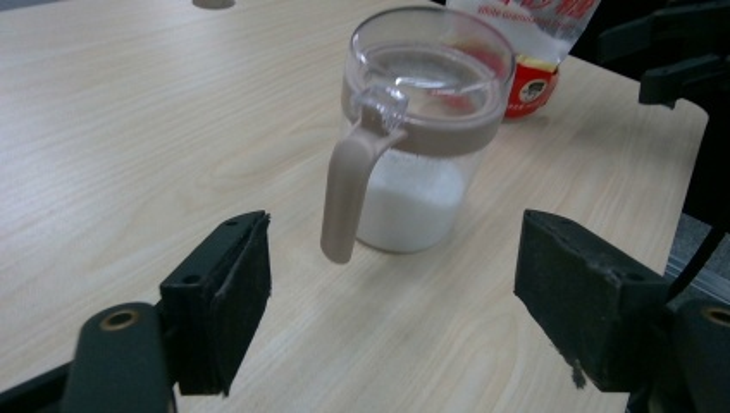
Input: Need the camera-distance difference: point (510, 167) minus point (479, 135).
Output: 127 mm
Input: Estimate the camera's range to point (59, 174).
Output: 233 mm
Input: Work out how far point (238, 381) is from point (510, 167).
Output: 237 mm
